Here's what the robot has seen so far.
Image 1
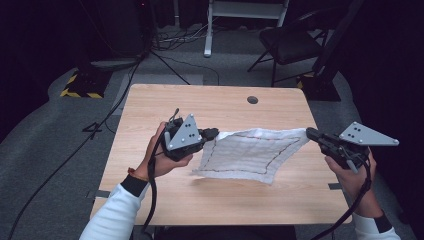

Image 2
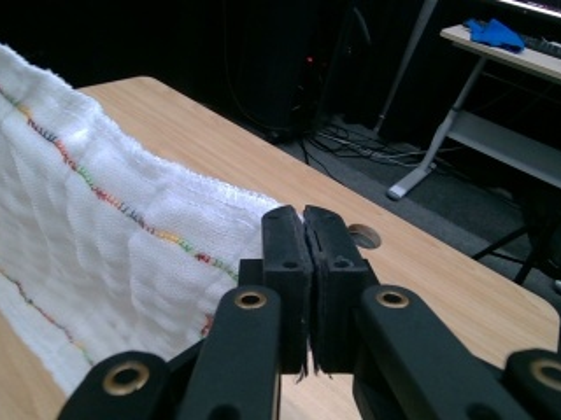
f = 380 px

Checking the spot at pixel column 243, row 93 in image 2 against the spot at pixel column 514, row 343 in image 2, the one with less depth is the spot at pixel column 514, row 343 in image 2.
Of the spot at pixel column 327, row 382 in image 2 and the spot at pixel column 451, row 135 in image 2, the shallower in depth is the spot at pixel column 327, row 382 in image 2.
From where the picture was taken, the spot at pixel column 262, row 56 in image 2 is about 171 centimetres away.
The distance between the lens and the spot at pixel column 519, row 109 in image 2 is 185 centimetres.
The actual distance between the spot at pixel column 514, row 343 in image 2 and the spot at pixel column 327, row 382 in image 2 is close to 24 centimetres.
